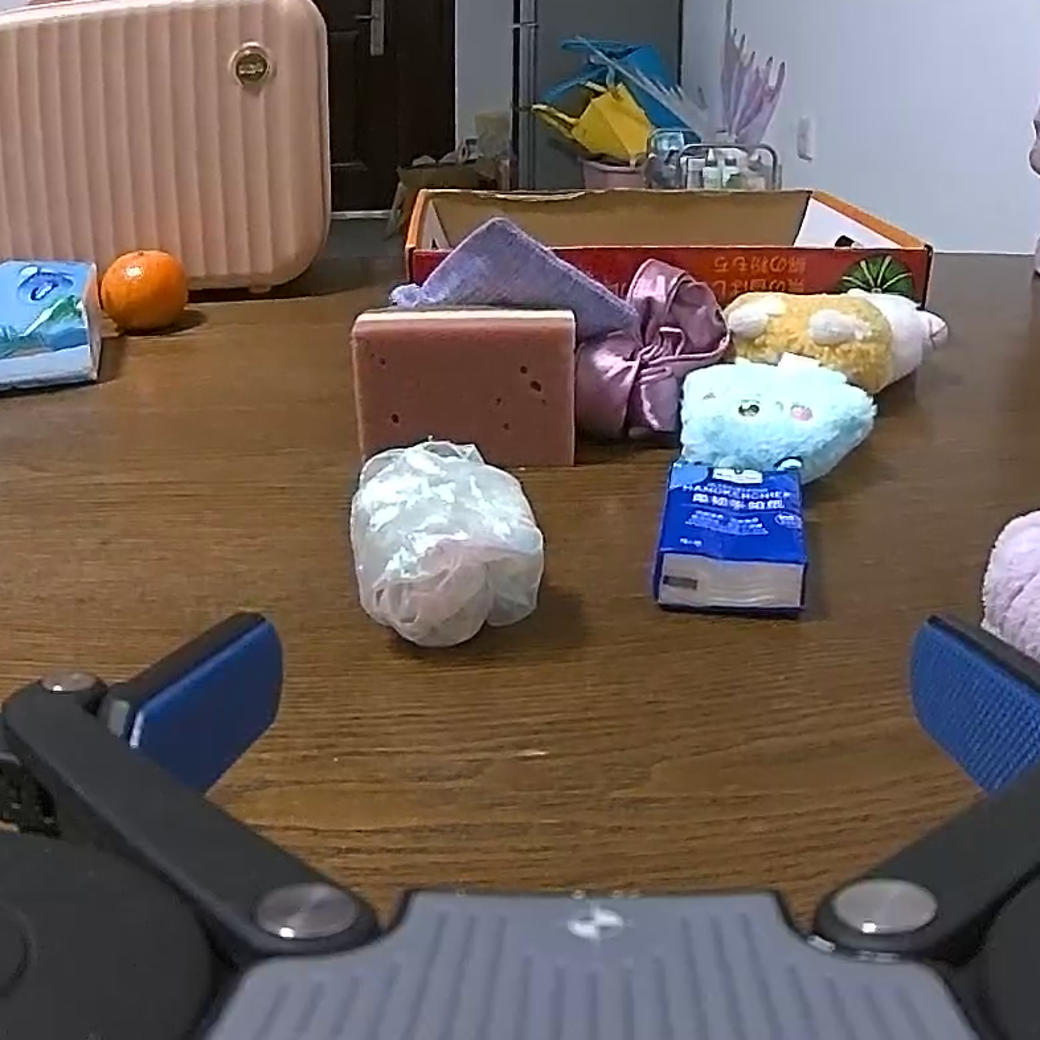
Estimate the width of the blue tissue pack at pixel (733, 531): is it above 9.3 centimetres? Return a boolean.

false

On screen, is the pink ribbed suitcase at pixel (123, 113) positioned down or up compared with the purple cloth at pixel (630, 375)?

up

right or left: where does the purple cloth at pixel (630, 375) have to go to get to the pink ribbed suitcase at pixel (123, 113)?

left

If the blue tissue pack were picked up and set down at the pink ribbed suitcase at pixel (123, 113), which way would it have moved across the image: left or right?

left

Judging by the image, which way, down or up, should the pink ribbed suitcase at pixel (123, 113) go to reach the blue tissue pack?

down

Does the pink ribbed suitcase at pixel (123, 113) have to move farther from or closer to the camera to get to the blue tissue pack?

closer

